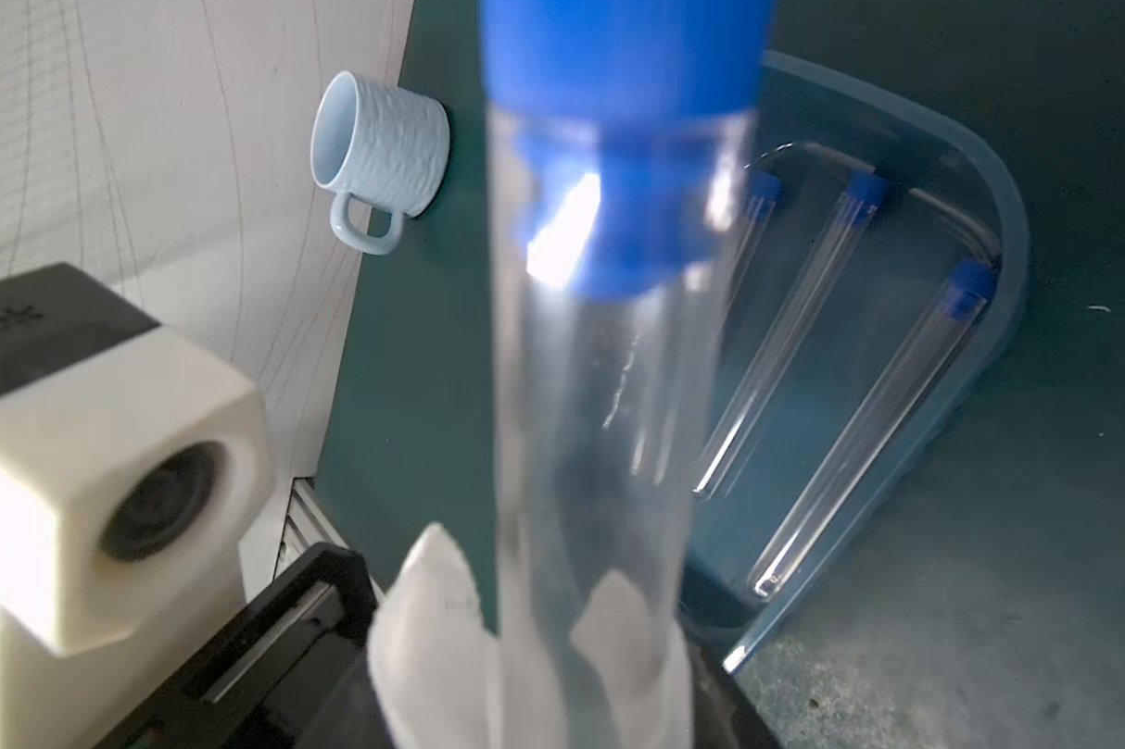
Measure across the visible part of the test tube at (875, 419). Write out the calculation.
Real size ~ 15.9 cm
Endpoints: (753, 589), (986, 265)
Size in pixels = sqrt((986 - 753)**2 + (589 - 265)**2) = 399 px
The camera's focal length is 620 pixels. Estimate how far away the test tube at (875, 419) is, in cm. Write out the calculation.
Depth = focal length * real size / size in pixels = 620 * 15.9 / 399 = 24.7 cm
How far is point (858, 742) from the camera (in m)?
0.25
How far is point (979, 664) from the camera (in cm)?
22.5
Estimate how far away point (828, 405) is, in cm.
27.3
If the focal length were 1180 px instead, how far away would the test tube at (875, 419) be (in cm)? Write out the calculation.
Depth = focal length * real size / size in pixels = 1180 * 15.9 / 399 = 47.0 cm
